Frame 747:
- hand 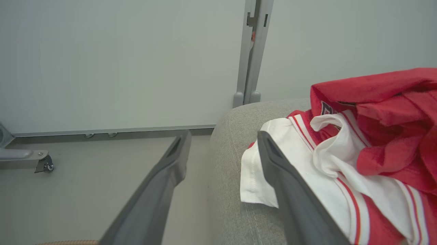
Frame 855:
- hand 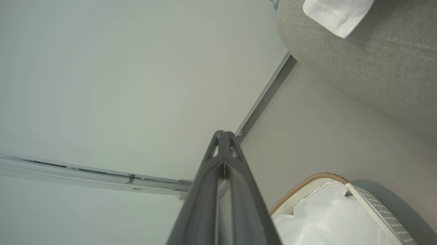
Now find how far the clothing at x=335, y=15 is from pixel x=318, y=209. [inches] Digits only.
15.1
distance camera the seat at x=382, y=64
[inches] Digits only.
6.1
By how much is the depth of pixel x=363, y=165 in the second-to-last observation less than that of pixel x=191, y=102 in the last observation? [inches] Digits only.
21.0
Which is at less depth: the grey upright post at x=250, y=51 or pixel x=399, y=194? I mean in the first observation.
pixel x=399, y=194
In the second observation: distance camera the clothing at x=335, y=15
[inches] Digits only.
6.0
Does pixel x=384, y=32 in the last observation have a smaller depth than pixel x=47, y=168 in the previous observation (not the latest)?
yep
